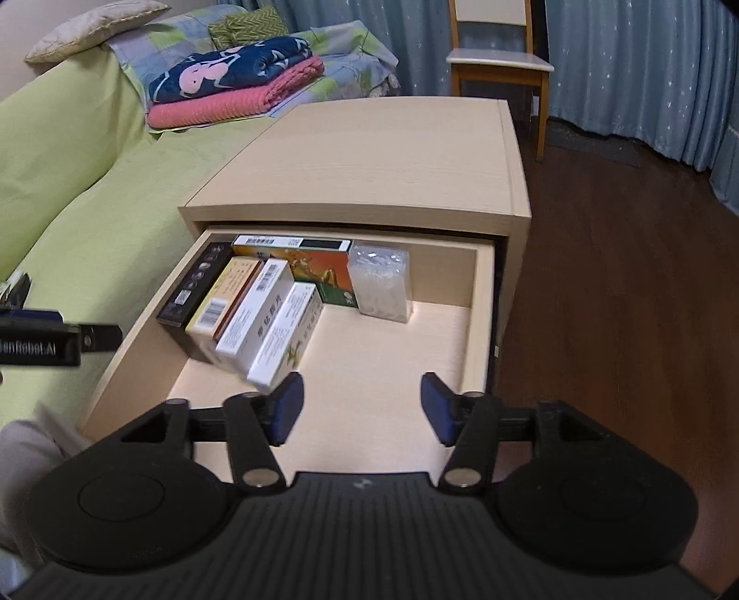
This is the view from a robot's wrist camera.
Who's closer to the camera, point x=661, y=261 or point x=609, y=100?
Point x=661, y=261

does point x=568, y=132 sit further than 300 cm away from the lens
(yes/no)
No

Which is at a greater distance from the camera, point x=108, y=161 or point x=602, y=183?
Point x=602, y=183

Can you estimate how far point x=568, y=132 is from point x=249, y=429?
216 cm

Find the distance between point x=249, y=429 and the camera.
8 cm

I want to know how far point x=531, y=110 is from the camera.
145 cm

